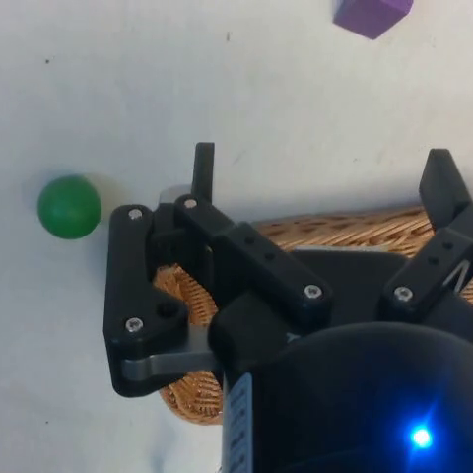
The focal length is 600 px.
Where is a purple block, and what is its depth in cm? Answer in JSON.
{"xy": [367, 19], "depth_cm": 33.7}
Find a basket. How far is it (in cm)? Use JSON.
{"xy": [194, 398], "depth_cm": 52.0}
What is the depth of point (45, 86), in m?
0.386
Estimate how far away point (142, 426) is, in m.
0.642
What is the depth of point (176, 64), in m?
0.374
